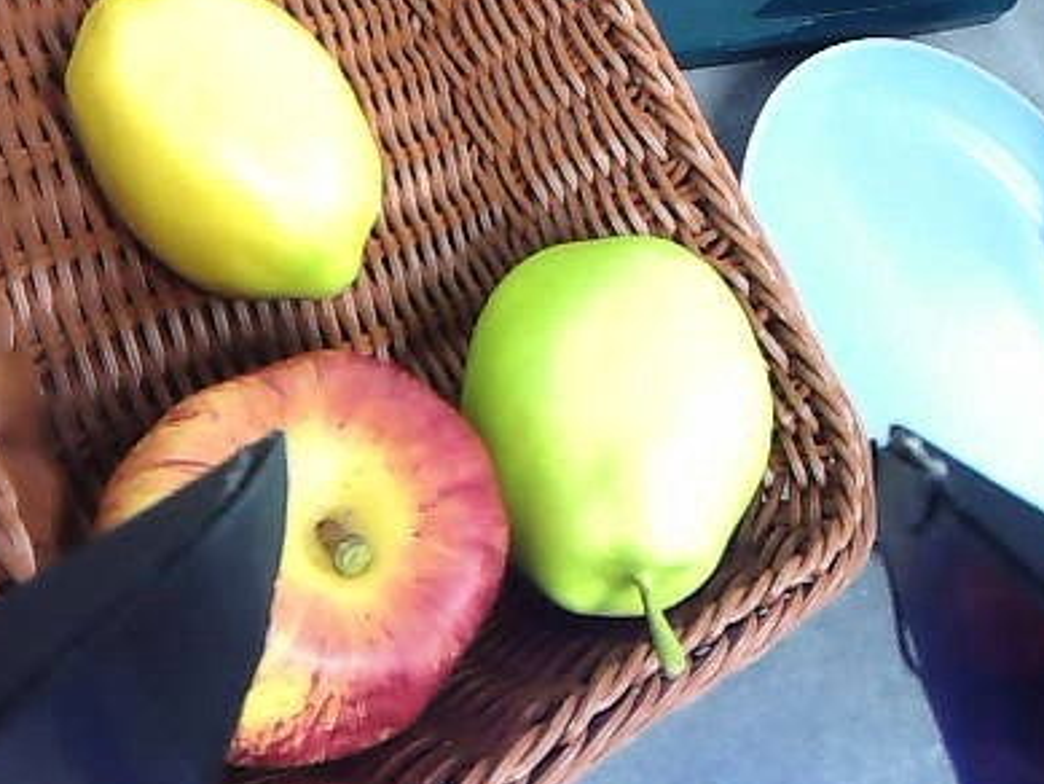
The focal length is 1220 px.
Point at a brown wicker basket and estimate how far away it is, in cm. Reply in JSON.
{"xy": [513, 65], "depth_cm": 33.5}
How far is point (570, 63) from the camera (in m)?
0.326
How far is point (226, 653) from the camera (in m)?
0.097
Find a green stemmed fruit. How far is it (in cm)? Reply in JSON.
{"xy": [623, 412], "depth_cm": 24.7}
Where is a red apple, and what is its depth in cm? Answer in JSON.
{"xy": [339, 543], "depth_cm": 21.3}
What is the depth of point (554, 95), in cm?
33.0
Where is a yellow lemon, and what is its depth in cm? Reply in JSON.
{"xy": [226, 130], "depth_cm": 25.2}
